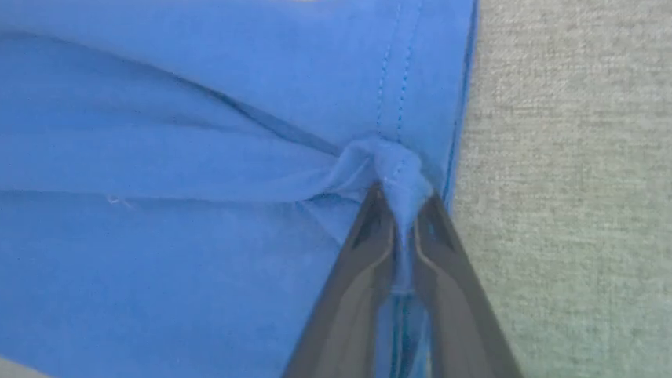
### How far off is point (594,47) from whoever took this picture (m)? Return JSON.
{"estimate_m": 0.079}

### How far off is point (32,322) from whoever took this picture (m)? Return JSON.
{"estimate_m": 0.167}

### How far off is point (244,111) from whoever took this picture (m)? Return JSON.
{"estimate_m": 0.120}

